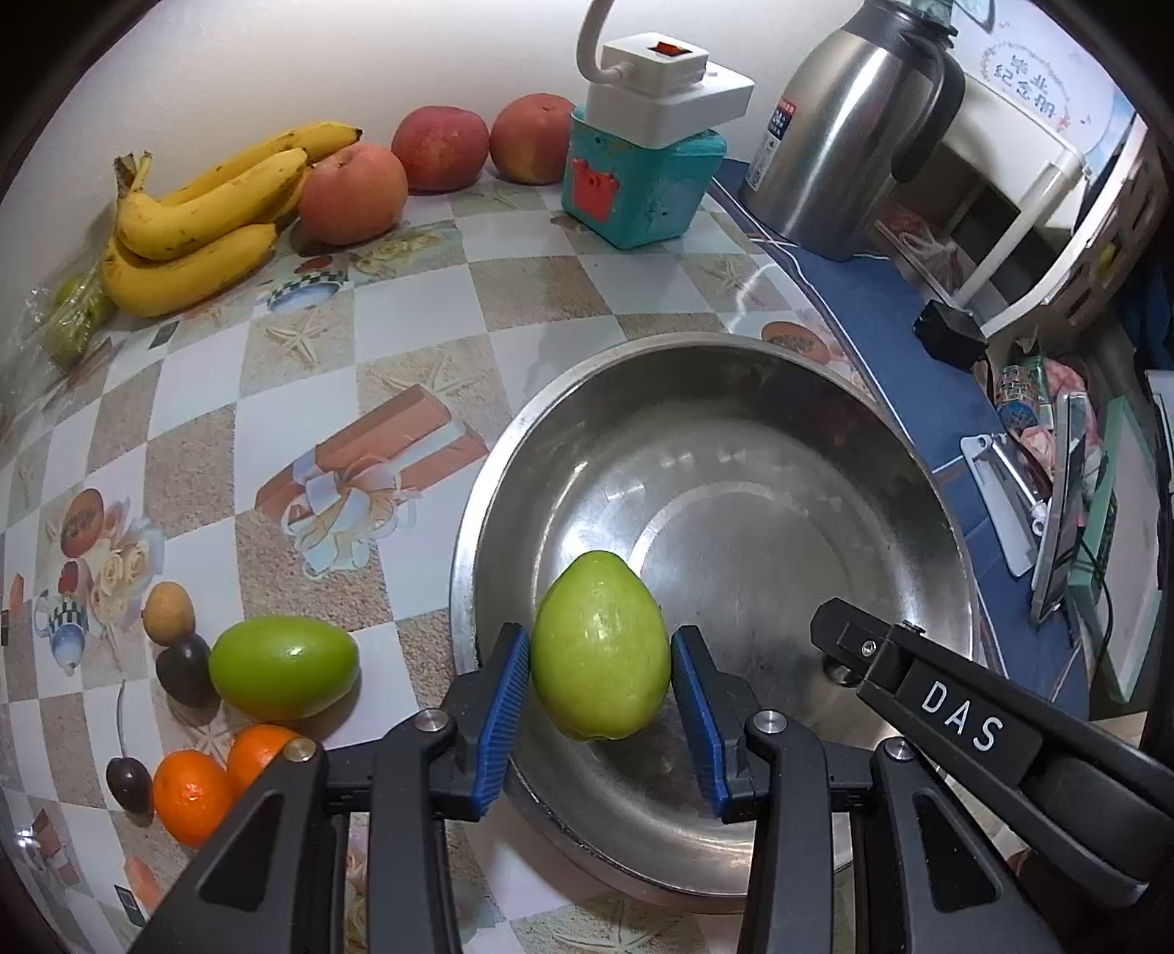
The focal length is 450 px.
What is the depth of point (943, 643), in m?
0.167
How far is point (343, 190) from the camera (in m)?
0.181
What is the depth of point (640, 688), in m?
0.104
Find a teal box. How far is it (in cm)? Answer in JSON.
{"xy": [637, 183], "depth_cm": 20.6}
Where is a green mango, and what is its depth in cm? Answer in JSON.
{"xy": [284, 667], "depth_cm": 11.1}
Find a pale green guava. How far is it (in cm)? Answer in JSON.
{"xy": [599, 646], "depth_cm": 10.5}
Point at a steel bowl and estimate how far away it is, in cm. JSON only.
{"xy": [918, 470], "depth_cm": 18.7}
